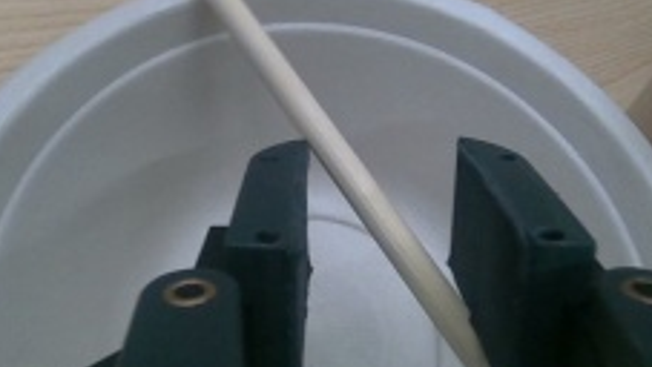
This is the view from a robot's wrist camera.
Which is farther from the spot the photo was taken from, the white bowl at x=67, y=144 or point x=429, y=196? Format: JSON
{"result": "point x=429, y=196"}
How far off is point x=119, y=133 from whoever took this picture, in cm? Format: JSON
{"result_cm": 12.2}
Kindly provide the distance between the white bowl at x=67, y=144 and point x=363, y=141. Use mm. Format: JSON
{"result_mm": 68}
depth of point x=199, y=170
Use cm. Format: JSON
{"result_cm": 14.2}
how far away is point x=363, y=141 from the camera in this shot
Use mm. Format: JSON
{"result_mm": 150}
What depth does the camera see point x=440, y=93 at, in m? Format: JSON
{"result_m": 0.138}
